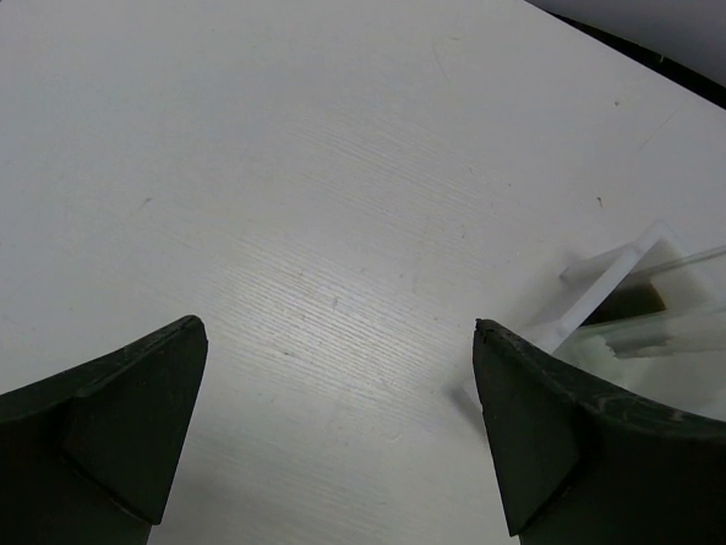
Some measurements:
**Farther one, point (721, 167) or point (684, 294)?**
point (721, 167)

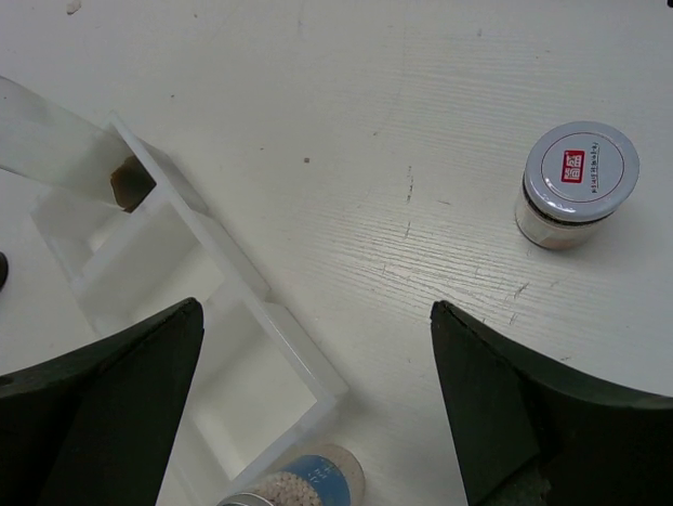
**Farther one, point (60, 199) or point (457, 251)?**
point (60, 199)

